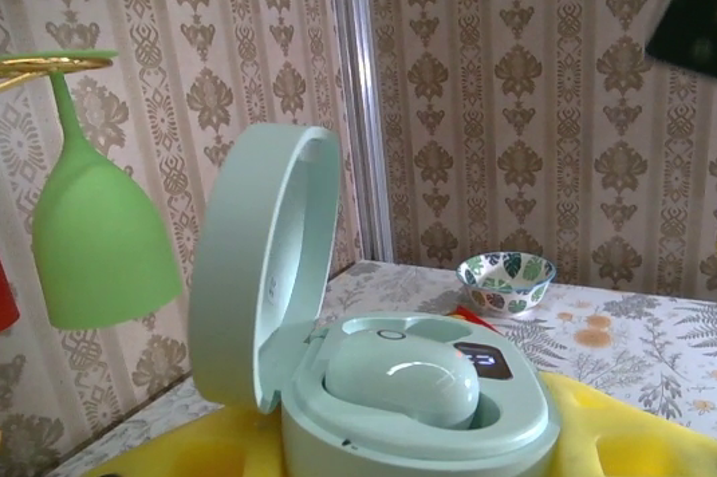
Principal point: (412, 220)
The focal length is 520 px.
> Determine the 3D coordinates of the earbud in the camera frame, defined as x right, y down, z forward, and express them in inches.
(-0.1, 0.8, 2.6)
